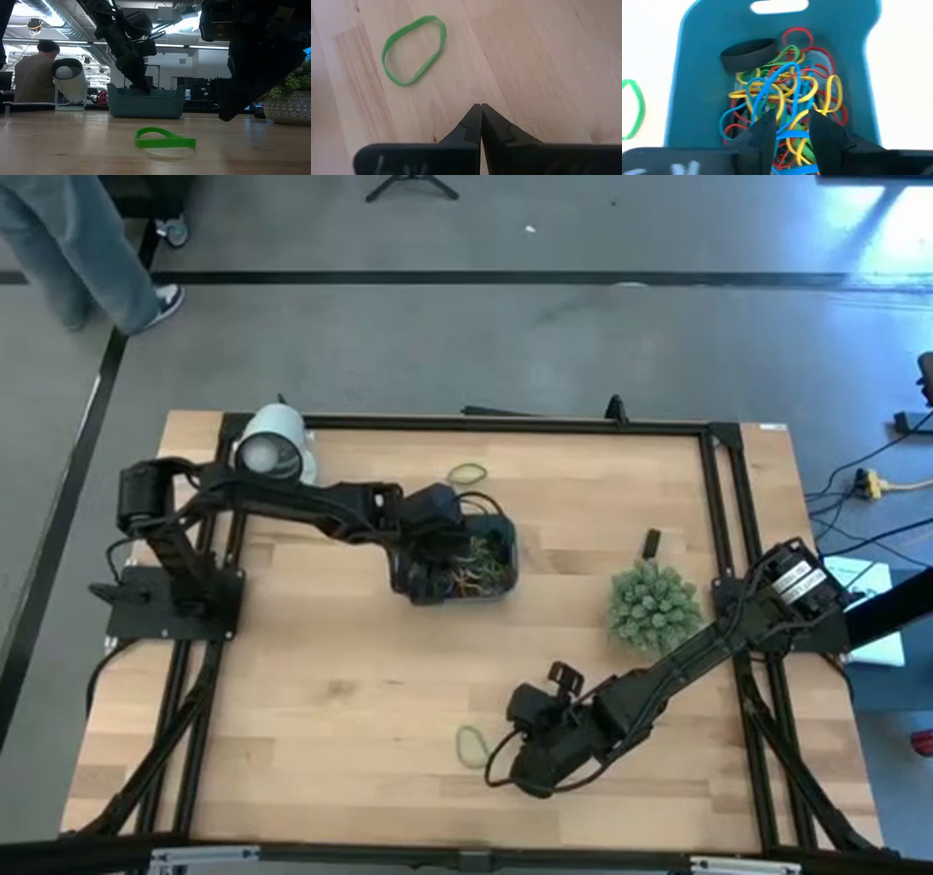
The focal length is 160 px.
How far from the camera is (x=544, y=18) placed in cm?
13.1

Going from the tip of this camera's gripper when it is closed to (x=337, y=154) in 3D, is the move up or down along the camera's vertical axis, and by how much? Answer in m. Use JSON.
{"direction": "down", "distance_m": 0.038}

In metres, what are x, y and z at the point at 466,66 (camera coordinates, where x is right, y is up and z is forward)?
(0.001, 0.017, 0.132)

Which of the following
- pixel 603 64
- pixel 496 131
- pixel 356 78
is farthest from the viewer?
pixel 356 78

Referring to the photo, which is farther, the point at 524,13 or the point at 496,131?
the point at 524,13

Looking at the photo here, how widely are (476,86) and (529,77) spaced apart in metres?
0.042

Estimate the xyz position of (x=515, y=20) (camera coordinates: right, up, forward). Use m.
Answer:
(0.042, 0.057, 0.133)

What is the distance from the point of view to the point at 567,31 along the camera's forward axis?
0.417ft

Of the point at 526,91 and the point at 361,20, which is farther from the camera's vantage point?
the point at 361,20

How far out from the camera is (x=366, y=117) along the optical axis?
0.444 feet

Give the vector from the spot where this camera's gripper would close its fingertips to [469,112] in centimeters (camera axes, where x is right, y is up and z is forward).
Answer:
(-0.8, 0.5, -2.1)

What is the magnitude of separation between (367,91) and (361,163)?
0.402ft

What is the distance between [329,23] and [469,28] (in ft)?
0.457

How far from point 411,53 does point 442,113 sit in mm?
60

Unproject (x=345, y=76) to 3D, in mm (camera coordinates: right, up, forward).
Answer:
(-111, 11, 144)

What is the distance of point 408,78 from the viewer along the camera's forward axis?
0.136m

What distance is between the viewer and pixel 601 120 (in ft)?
0.376

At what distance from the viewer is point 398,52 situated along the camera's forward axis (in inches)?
5.55

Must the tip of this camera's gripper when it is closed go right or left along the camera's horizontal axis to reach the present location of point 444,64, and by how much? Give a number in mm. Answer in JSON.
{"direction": "left", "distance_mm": 29}

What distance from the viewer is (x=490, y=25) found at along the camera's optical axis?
0.444 ft

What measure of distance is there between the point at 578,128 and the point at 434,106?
111mm

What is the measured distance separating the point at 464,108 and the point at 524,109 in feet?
0.152

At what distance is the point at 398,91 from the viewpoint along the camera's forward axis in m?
0.135

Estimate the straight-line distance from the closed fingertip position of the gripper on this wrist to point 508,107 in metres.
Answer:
0.026

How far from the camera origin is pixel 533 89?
0.123 metres

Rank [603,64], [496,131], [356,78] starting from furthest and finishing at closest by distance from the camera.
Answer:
[356,78] > [603,64] > [496,131]
